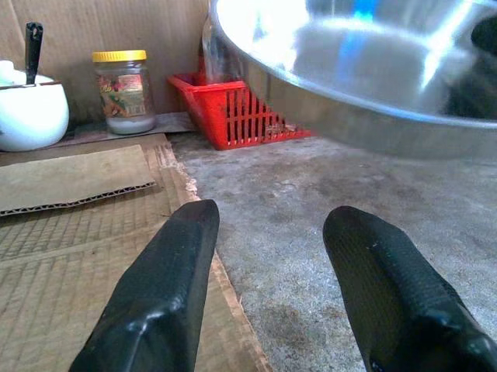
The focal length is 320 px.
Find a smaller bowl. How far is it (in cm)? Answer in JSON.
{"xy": [33, 110], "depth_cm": 41.6}
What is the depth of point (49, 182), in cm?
30.7
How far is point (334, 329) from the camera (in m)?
0.147
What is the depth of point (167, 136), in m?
0.499
